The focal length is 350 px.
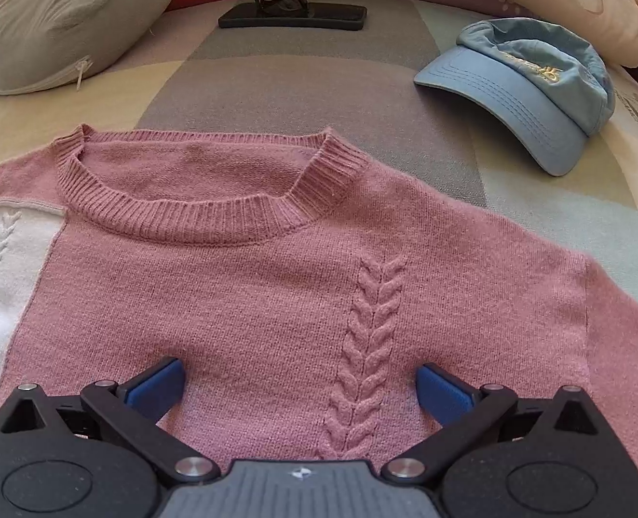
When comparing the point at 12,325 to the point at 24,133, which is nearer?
the point at 12,325

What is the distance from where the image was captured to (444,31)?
0.350 metres

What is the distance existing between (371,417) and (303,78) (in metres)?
0.249

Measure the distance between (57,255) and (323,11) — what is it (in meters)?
0.359

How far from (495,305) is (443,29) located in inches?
14.39

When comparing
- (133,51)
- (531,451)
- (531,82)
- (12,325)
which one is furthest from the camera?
(133,51)

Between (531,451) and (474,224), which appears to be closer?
(531,451)

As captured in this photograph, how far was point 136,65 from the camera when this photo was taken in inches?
11.39

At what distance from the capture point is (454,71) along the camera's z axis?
243 mm

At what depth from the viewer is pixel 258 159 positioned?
0.650 feet

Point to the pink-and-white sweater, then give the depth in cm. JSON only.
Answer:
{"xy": [264, 296], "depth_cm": 15.9}

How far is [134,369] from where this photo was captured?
0.450 feet

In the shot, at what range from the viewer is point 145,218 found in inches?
6.95

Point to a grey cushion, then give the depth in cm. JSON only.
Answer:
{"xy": [68, 16], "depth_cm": 23.4}

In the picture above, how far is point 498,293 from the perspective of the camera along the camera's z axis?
16.3 cm

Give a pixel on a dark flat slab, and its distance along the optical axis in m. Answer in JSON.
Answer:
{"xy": [293, 17], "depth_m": 0.320}

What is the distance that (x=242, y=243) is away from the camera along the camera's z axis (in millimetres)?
171

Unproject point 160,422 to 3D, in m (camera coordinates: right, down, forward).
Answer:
(-0.064, 0.066, 0.125)

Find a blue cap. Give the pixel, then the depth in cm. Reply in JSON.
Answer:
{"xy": [526, 89], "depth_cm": 22.5}

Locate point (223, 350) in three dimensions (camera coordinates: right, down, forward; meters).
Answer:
(-0.040, 0.038, 0.144)

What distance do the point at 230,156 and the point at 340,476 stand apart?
0.184 meters
